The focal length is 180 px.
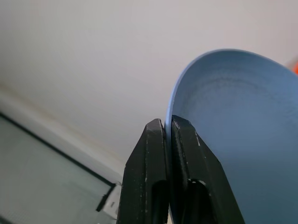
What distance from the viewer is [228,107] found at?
0.148 meters

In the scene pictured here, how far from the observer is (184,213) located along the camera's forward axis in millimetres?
64

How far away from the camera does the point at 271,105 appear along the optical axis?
16.3 cm

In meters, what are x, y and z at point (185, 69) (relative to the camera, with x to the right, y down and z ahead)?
(0.025, -0.027, 0.115)

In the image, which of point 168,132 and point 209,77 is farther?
point 209,77

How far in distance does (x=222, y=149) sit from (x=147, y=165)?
0.089 m

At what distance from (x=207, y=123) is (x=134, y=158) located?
8.4cm

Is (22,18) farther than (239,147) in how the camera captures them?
Yes

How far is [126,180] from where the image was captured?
61 mm

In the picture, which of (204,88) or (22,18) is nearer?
(204,88)

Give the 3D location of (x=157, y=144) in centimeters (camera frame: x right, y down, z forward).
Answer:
(0.4, 1.2, 7.1)

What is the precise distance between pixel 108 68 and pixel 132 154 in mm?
812

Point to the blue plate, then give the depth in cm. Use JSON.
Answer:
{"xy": [223, 135], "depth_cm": 13.9}

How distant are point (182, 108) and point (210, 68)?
42 millimetres

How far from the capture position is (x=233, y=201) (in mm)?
58

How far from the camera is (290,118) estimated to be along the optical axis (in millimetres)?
160

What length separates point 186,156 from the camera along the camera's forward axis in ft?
0.214

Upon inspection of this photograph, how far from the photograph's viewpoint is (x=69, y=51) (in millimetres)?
853
